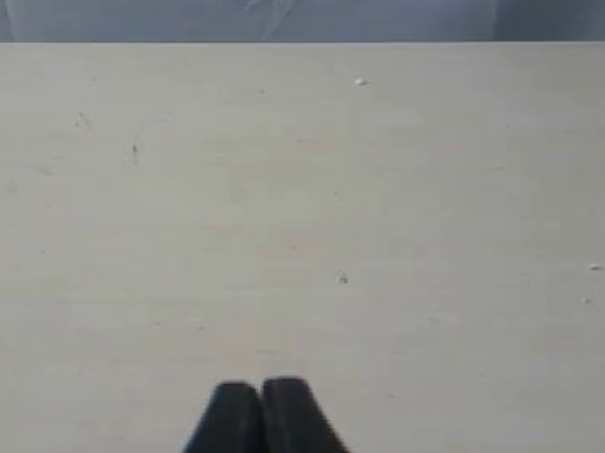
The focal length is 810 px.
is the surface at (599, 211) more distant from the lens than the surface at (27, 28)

no

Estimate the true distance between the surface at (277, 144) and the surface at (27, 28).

It's about 362 mm.

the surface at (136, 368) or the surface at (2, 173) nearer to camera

I'd say the surface at (136, 368).

